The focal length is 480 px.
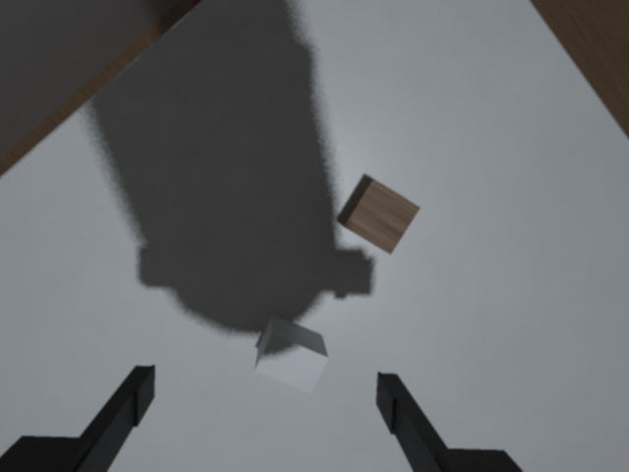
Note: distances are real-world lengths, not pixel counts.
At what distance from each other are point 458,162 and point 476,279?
66 millimetres

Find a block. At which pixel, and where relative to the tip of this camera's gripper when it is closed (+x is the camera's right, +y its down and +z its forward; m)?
[378,214], offset (0.047, -0.059, 0.084)

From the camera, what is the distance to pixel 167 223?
0.855 ft

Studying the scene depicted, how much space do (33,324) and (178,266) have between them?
0.294ft

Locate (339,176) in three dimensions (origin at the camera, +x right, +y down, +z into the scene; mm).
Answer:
(13, -32, 264)

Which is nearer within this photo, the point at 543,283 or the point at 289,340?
the point at 289,340

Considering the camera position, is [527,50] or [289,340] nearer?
[289,340]

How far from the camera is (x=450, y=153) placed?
267mm

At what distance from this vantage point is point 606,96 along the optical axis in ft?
3.714

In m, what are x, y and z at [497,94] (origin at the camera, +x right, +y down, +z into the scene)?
(0.097, -0.075, 0.265)

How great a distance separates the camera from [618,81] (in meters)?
1.130

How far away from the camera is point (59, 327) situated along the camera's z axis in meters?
0.263

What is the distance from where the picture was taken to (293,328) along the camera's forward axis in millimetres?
263

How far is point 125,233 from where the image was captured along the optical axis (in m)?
0.259

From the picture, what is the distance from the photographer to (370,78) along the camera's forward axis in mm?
259

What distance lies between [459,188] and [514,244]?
44mm

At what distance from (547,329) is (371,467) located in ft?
0.421
